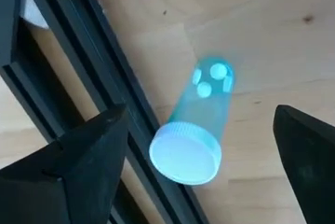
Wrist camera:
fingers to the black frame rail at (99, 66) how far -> 2.8 in
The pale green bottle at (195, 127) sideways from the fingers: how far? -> left by 0.1 in
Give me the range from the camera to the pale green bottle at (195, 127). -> 4.3 in
